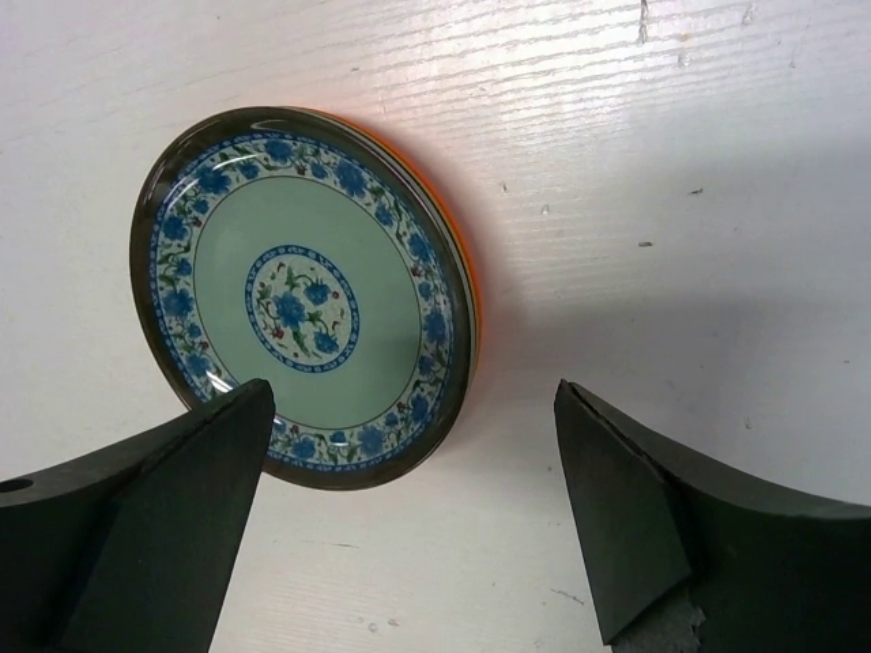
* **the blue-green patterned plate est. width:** 0.149 metres
